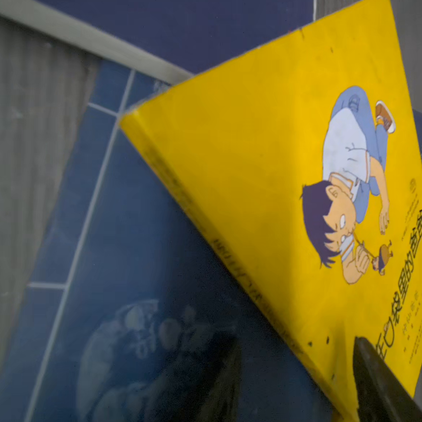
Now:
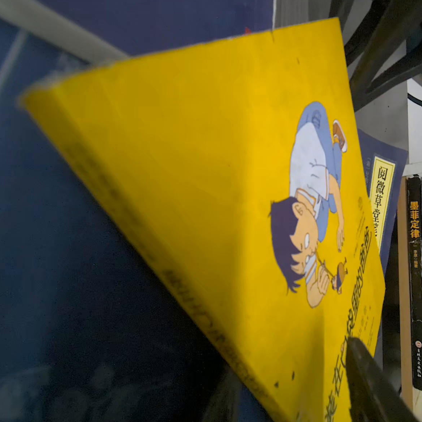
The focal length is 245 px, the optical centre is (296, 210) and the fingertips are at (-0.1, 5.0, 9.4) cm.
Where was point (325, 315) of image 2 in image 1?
[364, 292]
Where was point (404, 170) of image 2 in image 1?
out of view
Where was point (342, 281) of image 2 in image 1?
[385, 263]
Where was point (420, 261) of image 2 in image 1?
out of view
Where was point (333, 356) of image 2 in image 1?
[374, 333]
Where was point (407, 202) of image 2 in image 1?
out of view
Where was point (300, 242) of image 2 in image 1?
[335, 222]
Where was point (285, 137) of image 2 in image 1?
[317, 125]
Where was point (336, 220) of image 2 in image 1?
[379, 202]
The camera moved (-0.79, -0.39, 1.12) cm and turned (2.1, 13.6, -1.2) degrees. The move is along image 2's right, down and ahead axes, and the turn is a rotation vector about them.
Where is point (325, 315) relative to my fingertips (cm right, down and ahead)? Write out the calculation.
Match in image 1: (364, 292)
Lens distortion: small, but non-square pixels can throw off triangulation
Depth ≈ 11.8 cm
Right of the camera ≈ 1.4 cm
Down from the camera ≈ 4.8 cm
Offset = (right, down, depth) - fingertips = (1.4, 4.8, 11.8) - (-0.1, 5.0, 9.4) = (1.5, -0.2, 2.4) cm
Would the fingertips close on that exact spot? no
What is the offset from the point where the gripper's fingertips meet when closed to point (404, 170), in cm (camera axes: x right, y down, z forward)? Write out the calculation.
Match in image 1: out of view, so can't triangulate
Depth ≈ 27.6 cm
Right of the camera ≈ 12.2 cm
Down from the camera ≈ -4.2 cm
Offset = (right, down, depth) - fingertips = (12.2, -4.2, 27.6) - (-0.1, 5.0, 9.4) = (12.3, -9.2, 18.2) cm
Would the fingertips close on that exact spot? no
